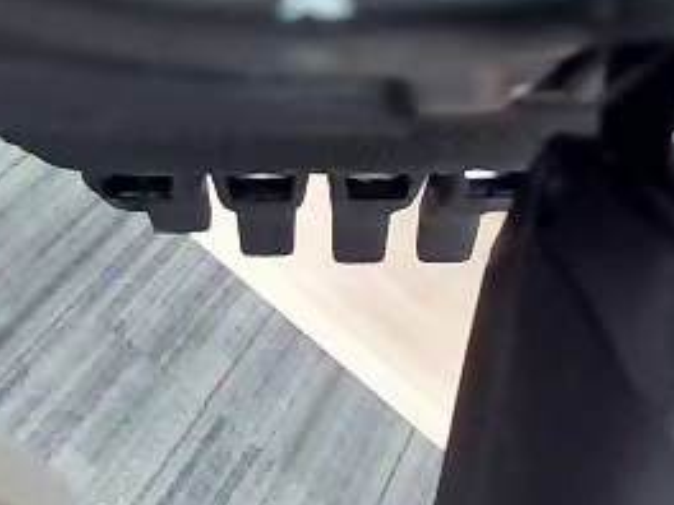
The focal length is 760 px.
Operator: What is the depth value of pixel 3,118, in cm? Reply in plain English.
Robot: Pixel 3,118 is at a depth of 7.2 centimeters.
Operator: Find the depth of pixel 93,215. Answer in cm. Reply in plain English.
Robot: Pixel 93,215 lies at roughly 68.0 centimeters from the camera.
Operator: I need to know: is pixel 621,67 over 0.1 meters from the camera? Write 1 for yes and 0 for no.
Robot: 0
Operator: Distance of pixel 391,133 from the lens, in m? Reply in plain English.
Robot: The distance between the lens and pixel 391,133 is 0.078 meters.
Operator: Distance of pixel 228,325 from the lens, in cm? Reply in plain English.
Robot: Looking through the camera, pixel 228,325 is about 70.3 centimeters away.
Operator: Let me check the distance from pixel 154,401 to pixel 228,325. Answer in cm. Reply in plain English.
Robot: As the crow flies, pixel 154,401 to pixel 228,325 is 10.1 centimeters.
